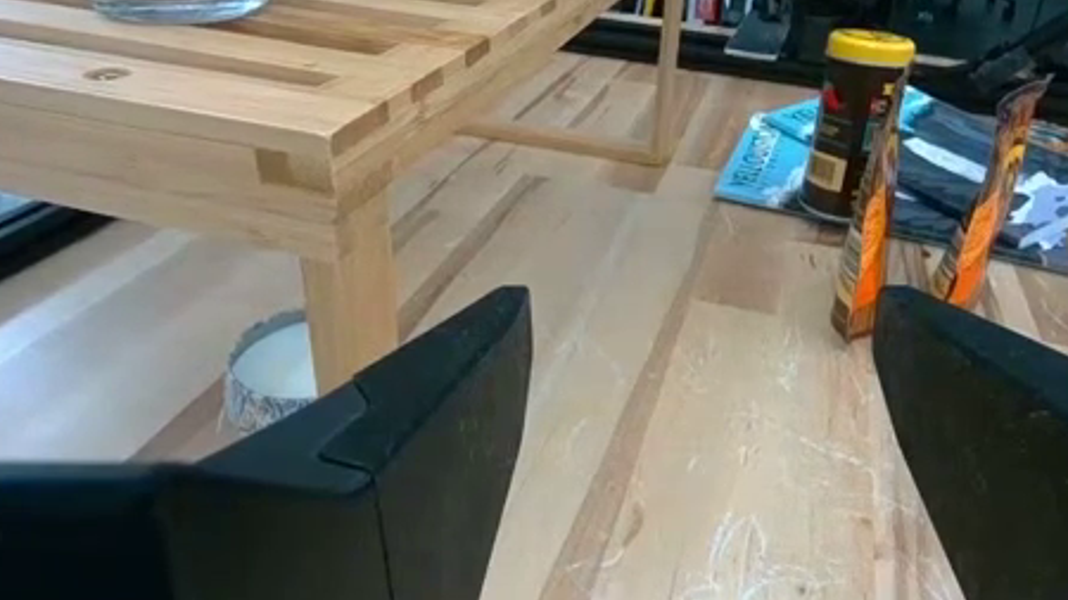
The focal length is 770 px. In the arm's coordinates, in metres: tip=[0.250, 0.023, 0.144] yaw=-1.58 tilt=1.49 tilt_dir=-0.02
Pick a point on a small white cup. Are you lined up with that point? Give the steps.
Small white cup: at (278, 375)
Spot straight below the gripper: below the image
Offset right in the image ≈ -0.130 m
Offset up in the image ≈ 0.146 m
Image right, in the arm's axes = (cos(yaw), sin(yaw)) = (cos(-1.58), sin(-1.58)) = (-0.009, -1.000)
Image up, in the arm's axes = (-sin(yaw), cos(yaw)) = (1.000, -0.009)
Move = offset right × image right + offset up × image up = -0.130 × (-0.009, -1.000) + 0.146 × (1.000, -0.009) = (0.147, 0.129) m
Goal = tip + move = (0.250, 0.023) + (0.147, 0.129) = (0.397, 0.152) m
Length of the move = √(0.147² + 0.129²) = 0.196 m
Lined up (within 0.02 m)? 0.196 ≥ 0.02, so no
